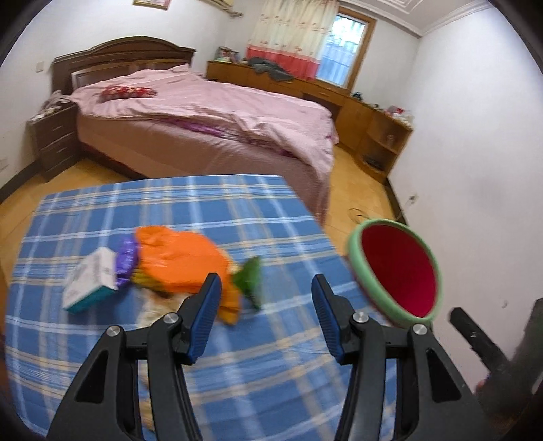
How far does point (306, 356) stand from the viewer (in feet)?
0.652

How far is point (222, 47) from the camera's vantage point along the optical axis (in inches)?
101.00

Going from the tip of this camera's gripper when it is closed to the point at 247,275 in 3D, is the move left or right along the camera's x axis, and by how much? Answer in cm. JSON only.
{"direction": "left", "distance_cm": 2.1}

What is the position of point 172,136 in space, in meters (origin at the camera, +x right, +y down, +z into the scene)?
(-0.460, -0.419, 0.860)

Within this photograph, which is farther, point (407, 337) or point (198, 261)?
point (198, 261)

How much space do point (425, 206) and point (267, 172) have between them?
1.288m

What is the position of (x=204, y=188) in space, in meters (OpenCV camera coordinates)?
(-0.122, -0.068, 0.380)

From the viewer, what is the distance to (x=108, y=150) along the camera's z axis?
102.5 cm

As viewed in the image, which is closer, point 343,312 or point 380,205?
point 343,312

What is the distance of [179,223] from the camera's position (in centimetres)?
30.1

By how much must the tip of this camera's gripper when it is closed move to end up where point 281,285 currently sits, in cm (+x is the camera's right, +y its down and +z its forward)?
(1.6, 4.5, 13.6)

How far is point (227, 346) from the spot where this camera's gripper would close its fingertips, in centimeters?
12.0

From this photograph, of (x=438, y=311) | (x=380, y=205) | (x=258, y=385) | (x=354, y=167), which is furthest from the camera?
(x=354, y=167)

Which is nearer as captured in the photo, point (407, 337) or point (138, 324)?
point (407, 337)

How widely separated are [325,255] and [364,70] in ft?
11.393

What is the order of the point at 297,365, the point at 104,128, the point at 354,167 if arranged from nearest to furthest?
1. the point at 297,365
2. the point at 104,128
3. the point at 354,167

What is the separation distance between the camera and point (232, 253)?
0.937 ft

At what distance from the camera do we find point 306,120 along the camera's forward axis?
1.194 meters

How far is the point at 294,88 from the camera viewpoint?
257.7cm

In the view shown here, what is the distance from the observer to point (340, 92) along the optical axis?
2.493 metres

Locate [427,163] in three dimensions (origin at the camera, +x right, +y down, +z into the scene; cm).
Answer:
(137.9, -53.3, 137.7)

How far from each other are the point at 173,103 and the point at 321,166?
91.2 cm

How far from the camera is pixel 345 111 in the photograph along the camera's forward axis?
8.208 feet

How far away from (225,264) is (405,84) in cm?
357.1

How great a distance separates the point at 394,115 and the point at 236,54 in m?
2.703

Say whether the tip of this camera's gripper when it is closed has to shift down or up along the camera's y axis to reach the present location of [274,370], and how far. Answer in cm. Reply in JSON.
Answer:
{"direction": "down", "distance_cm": 11.9}

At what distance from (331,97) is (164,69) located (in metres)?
2.295
